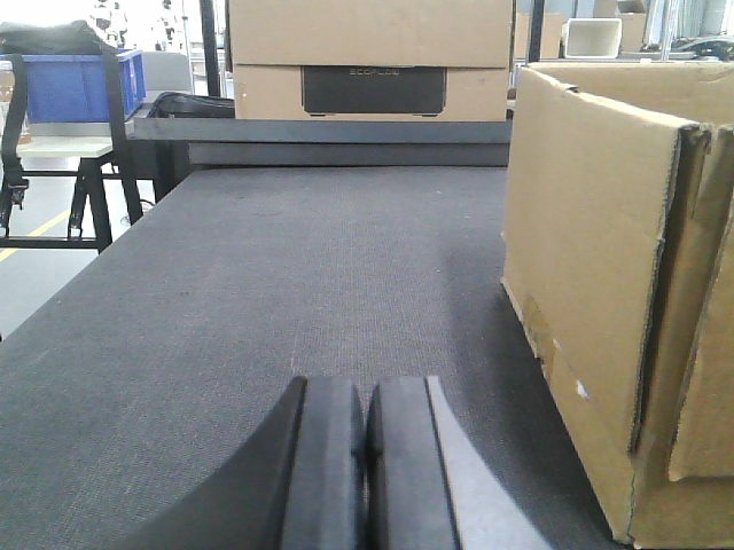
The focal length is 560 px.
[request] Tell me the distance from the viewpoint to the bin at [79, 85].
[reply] I'd say 142.8 centimeters.
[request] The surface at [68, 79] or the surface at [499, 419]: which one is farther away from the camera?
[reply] I think the surface at [68, 79].
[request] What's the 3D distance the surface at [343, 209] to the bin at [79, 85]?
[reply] Around 100.4 centimeters.
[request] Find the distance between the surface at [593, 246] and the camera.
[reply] The camera is 28.3 centimeters from the surface at [593, 246].
